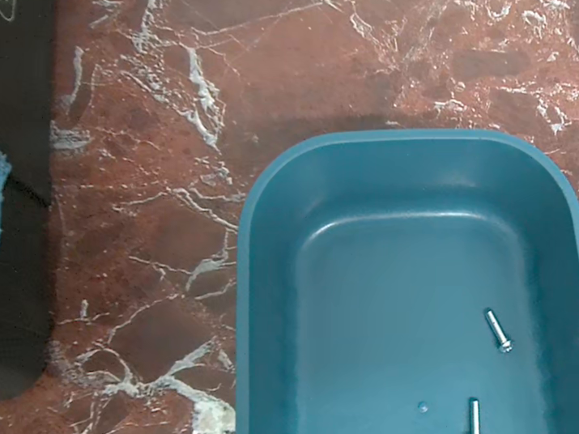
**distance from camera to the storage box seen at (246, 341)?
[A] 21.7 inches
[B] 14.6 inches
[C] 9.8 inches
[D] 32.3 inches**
C

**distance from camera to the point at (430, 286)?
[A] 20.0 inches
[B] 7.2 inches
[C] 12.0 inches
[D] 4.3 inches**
C

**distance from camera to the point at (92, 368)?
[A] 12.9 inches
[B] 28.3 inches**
A

